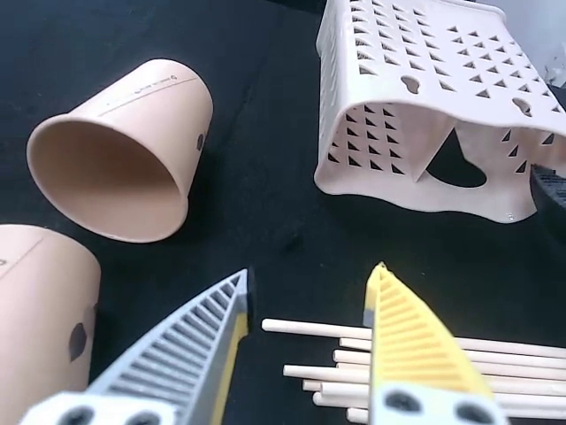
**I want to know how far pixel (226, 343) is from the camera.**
Somewhere near 4.0 inches.

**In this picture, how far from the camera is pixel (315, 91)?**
About 12.5 inches.

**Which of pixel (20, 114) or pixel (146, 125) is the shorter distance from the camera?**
Pixel (146, 125) is in front.

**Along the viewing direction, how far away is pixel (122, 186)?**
It's roughly 8.8 inches from the lens.

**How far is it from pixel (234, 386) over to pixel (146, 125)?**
Roughly 4.7 inches.

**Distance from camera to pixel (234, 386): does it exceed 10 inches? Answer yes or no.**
No

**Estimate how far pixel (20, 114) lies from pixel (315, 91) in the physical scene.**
Roughly 8.0 inches in a straight line.

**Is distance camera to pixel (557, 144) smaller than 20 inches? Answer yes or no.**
Yes

